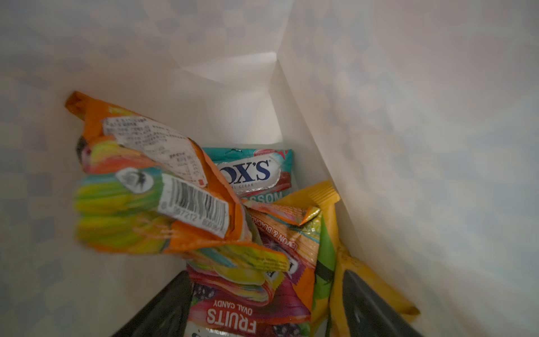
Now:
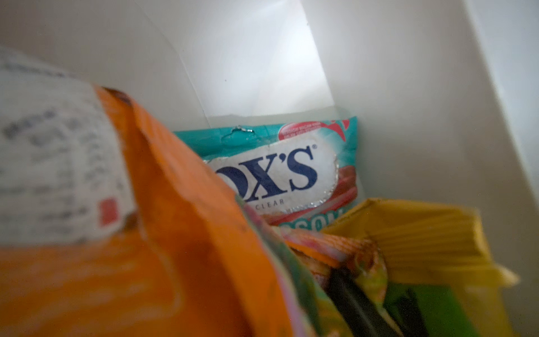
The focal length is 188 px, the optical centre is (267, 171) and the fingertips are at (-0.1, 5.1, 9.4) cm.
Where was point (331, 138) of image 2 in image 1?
[278, 157]
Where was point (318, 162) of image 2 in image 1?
[271, 168]
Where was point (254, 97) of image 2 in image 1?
[242, 135]
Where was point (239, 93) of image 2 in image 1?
[235, 132]
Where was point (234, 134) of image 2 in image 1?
[231, 151]
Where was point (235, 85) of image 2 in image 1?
[233, 129]
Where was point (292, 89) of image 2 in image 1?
[262, 133]
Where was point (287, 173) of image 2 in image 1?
[255, 171]
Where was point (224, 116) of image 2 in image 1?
[227, 142]
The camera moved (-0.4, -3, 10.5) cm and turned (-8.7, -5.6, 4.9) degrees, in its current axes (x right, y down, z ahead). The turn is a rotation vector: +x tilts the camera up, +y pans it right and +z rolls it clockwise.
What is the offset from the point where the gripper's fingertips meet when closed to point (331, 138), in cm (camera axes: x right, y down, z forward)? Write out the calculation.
Same point in image 1: (278, 157)
Lens distortion: small
With the camera's turn undone = (278, 157) rotated by (8.7, 5.6, -4.9) degrees = (295, 126)
Shift in x = 295 − 331 = -36 px
Pixels from centre = 295 − 267 = 28 px
Depth = (focal length × move right − pixels from centre × move ahead) / shift = (188 × (-0.4) − 28 × 10.5) / (-36) = (-75.2 − 294) / (-36) = -369.2 / (-36) = 10.3 cm
Right of the camera = (x − centre x) × depth / focal length = (331 − 267) × 10.3 / 188 = 3.5 cm
Down from the camera = (y − centre y) × depth / focal length = (138 − 171) × 10.3 / 188 = -1.8 cm
Offset = (right, down, depth) − fingertips = (3.5, -1.8, 10.3) − (-0.1, 5.1, 9.4) = (3.6, -6.9, 0.9) cm
Would the fingertips close on that exact spot? no
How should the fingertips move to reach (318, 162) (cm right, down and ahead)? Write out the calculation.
Same point in image 1: (271, 168)
Lens distortion: small
With the camera's turn undone = (271, 168) rotated by (8.7, 5.6, -4.9) degrees = (288, 138)
Shift in x = 288 − 318 = -30 px
Pixels from centre = 288 − 267 = 21 px
Depth = (focal length × move right − pixels from centre × move ahead) / shift = (188 × (-0.4) − 21 × 10.5) / (-30) = (-75.2 − 220.5) / (-30) = -295.7 / (-30) = 9.9 cm
Right of the camera = (x − centre x) × depth / focal length = (318 − 267) × 9.9 / 188 = 2.7 cm
Down from the camera = (y − centre y) × depth / focal length = (162 − 171) × 9.9 / 188 = -0.5 cm
Offset = (right, down, depth) − fingertips = (2.7, -0.5, 9.9) − (-0.1, 5.1, 9.4) = (2.8, -5.6, 0.5) cm
Would the fingertips close on that exact spot? no
